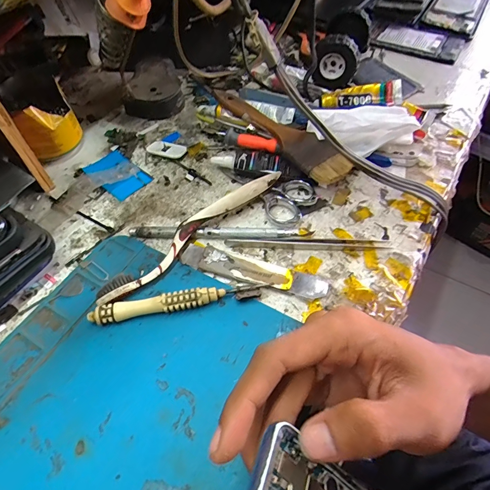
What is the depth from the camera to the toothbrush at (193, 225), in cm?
27.4
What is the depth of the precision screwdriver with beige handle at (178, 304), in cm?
24.2
